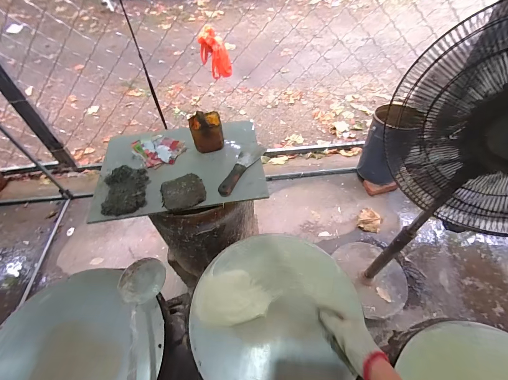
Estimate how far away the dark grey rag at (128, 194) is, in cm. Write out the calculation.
Edges: (125, 165), (125, 214)
True size ≈ 13.8 cm
Size in the image = 214 - 165 = 49 px
Focal length ≈ 250 px
Depth = focal length · true size / size in the image = 250 · 13.8 / 49 = 70.4 cm
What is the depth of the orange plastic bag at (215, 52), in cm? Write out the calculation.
Edges: (206, 24), (223, 77)
True size ≈ 35.0 cm
Size in the image = √((223 - 206)² + (77 - 24)²) = 56 px
Depth = focal length · true size / size in the image = 250 · 35.0 / 56 = 156.2 cm
